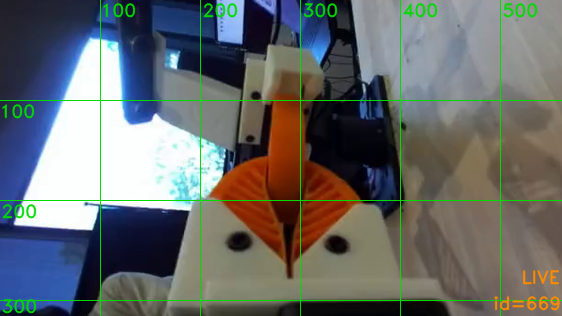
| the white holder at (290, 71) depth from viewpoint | 21 centimetres |
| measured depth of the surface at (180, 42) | 322 centimetres |
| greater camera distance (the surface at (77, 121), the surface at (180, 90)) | The surface at (77, 121) |
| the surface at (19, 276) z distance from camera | 207 centimetres |
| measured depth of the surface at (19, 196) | 232 centimetres |
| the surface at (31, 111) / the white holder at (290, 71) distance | 310 centimetres |
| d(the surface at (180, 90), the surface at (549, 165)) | 29 centimetres |
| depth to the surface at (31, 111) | 261 centimetres |
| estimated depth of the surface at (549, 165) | 21 centimetres |
